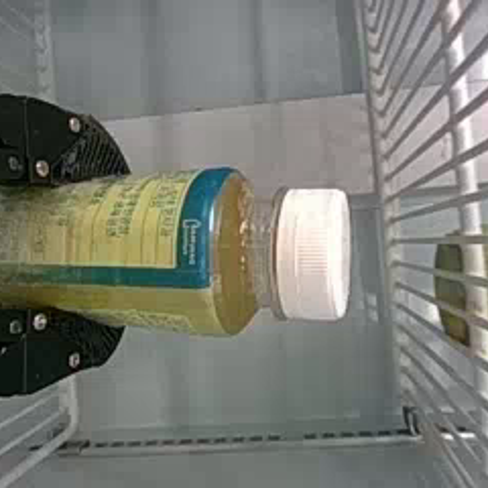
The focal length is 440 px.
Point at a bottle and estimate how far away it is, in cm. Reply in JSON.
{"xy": [155, 251], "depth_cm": 12.6}
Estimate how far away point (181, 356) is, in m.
0.392
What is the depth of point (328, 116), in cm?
36.5
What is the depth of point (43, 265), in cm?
13.7
